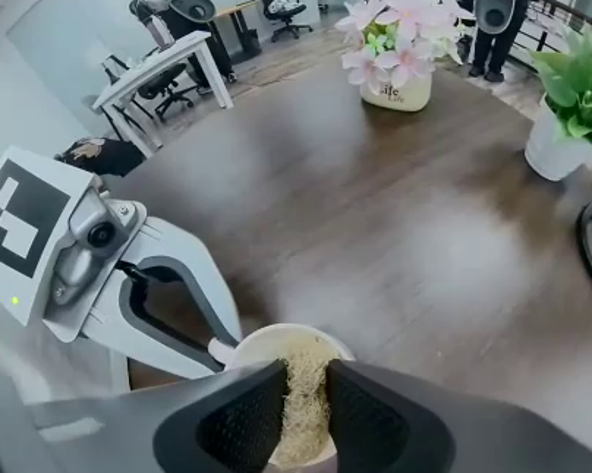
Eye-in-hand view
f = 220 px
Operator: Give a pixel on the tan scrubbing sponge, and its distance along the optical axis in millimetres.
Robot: x=302, y=404, 76 mm
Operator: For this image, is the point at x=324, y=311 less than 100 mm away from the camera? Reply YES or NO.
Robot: NO
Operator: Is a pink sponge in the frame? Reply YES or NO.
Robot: NO
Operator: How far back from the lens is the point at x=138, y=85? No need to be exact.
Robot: About 1198 mm
